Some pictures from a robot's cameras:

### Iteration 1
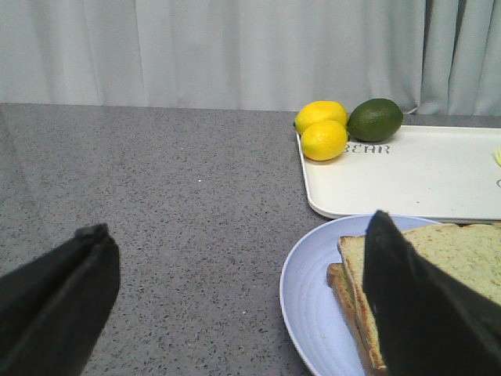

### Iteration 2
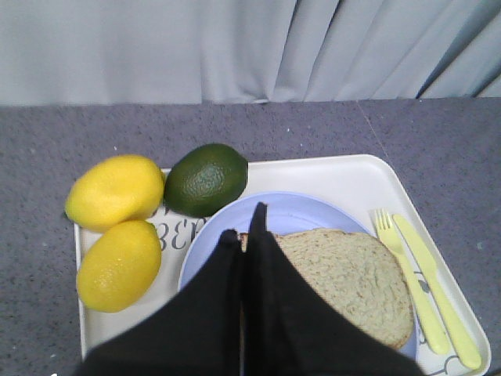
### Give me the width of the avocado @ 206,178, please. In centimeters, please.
6.0 cm

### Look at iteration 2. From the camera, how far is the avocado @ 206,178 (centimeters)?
35.2 cm

